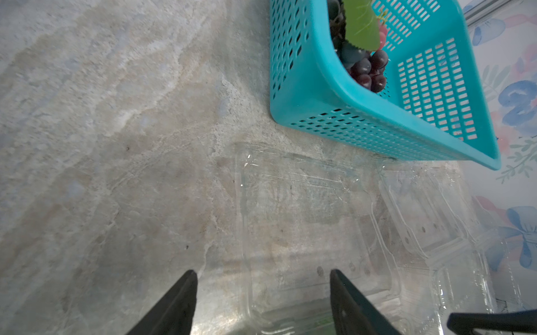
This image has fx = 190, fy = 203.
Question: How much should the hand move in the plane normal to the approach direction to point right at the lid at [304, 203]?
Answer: right 4.4 cm, down 3.5 cm

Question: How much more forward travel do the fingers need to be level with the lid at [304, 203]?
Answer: about 10.7 cm

